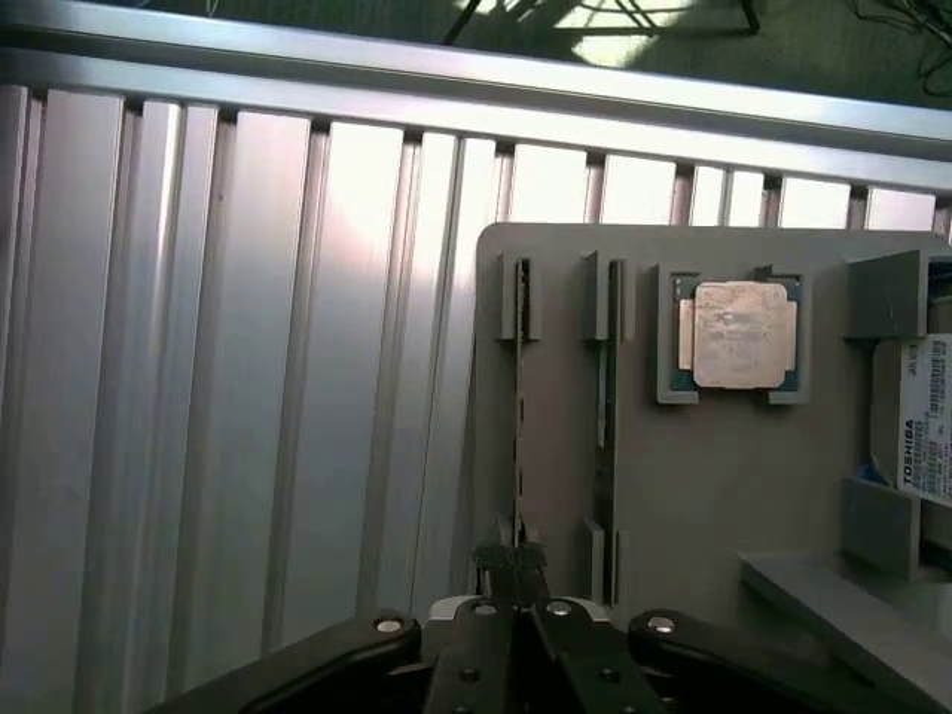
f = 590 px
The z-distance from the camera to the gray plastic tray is 25.3 cm.
